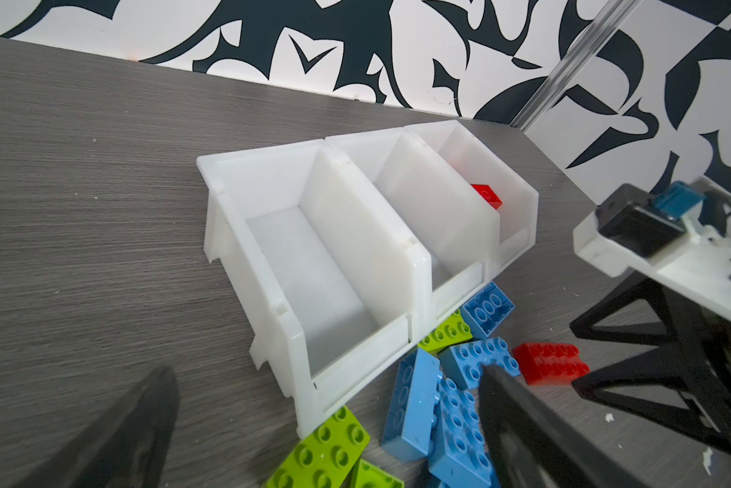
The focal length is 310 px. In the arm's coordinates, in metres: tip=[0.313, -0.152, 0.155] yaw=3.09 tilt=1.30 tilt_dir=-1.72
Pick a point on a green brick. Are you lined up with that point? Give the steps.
Green brick: pixel (373, 479)
Spot straight below the gripper: (245, 476)
Error right in the image ≈ 0.078 m
Error up in the image ≈ 0.000 m
Image right, in the arm's axes = (cos(yaw), sin(yaw)) = (cos(3.09), sin(3.09)) = (-0.999, 0.052)
Image up, in the arm's axes = (-sin(yaw), cos(yaw)) = (-0.052, -0.999)
Move = error right × image right + error up × image up = 0.078 × (-0.999, 0.052) + 0.000 × (-0.052, -0.999) = (-0.078, 0.004) m
Target = tip + move = (0.313, -0.152) + (-0.078, 0.004) = (0.235, -0.148) m
Distance to move = √((-0.078)² + 0.004²) = 0.078 m
Lined up (within 0.02 m)? 0.078 ≥ 0.02, so no
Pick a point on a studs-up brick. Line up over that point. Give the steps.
Studs-up brick: pixel (462, 360)
Spot straight below the gripper: (245, 476)
Error right in the image ≈ 0.167 m
Error up in the image ≈ 0.076 m
Image right, in the arm's axes = (cos(yaw), sin(yaw)) = (cos(3.09), sin(3.09)) = (-0.999, 0.052)
Image up, in the arm's axes = (-sin(yaw), cos(yaw)) = (-0.052, -0.999)
Move = error right × image right + error up × image up = 0.167 × (-0.999, 0.052) + 0.076 × (-0.052, -0.999) = (-0.171, -0.067) m
Target = tip + move = (0.313, -0.152) + (-0.171, -0.067) = (0.142, -0.219) m
Distance to move = √((-0.171)² + (-0.067)²) = 0.184 m
Lined up before moving (within 0.02 m)? 0.184 ≥ 0.02, so no
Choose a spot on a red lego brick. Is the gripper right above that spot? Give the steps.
Red lego brick: pixel (552, 364)
Spot straight below the gripper: (245, 476)
Error right in the image ≈ 0.271 m
Error up in the image ≈ 0.084 m
Image right, in the arm's axes = (cos(yaw), sin(yaw)) = (cos(3.09), sin(3.09)) = (-0.999, 0.052)
Image up, in the arm's axes = (-sin(yaw), cos(yaw)) = (-0.052, -0.999)
Move = error right × image right + error up × image up = 0.271 × (-0.999, 0.052) + 0.084 × (-0.052, -0.999) = (-0.275, -0.070) m
Target = tip + move = (0.313, -0.152) + (-0.275, -0.070) = (0.038, -0.222) m
Distance to move = √((-0.275)² + (-0.070)²) = 0.284 m
Lined up (within 0.02 m)? 0.284 ≥ 0.02, so no
